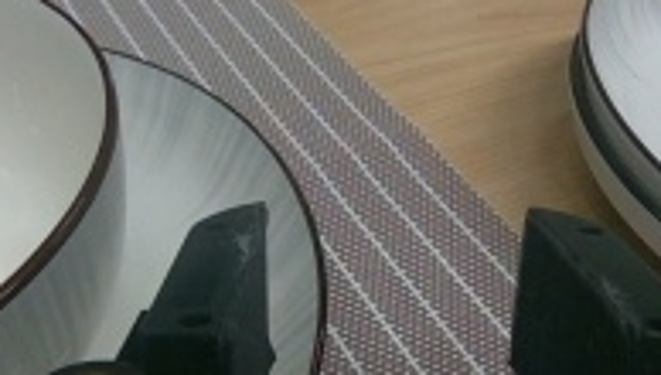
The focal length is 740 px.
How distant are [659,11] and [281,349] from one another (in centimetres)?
18.3

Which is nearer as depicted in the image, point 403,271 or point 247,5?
point 403,271

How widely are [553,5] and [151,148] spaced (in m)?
0.183

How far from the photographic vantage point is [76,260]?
107 millimetres

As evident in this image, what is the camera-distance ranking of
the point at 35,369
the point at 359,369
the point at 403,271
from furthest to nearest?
the point at 403,271
the point at 359,369
the point at 35,369

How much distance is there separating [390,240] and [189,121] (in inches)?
2.47

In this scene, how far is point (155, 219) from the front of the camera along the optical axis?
199 mm

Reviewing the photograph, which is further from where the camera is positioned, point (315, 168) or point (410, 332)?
point (315, 168)

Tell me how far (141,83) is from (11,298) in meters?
0.116

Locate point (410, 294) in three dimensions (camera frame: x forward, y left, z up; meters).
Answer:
(0.191, -0.021, -0.028)

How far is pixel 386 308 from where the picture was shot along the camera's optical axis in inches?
7.38

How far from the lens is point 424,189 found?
22.1cm

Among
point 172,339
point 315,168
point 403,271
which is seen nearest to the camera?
point 172,339

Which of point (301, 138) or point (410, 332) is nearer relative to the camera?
point (410, 332)

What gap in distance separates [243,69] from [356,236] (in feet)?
0.278

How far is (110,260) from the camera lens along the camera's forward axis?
12.2cm

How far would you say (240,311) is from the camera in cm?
8.0

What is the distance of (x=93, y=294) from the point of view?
0.117m

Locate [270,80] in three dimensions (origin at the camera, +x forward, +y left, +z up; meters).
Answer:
(0.255, 0.020, 0.036)

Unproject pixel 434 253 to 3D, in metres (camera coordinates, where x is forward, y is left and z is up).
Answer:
(0.202, -0.028, -0.018)

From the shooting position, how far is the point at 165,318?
0.074 m

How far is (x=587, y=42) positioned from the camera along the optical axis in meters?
0.203

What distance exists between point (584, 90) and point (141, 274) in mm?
126
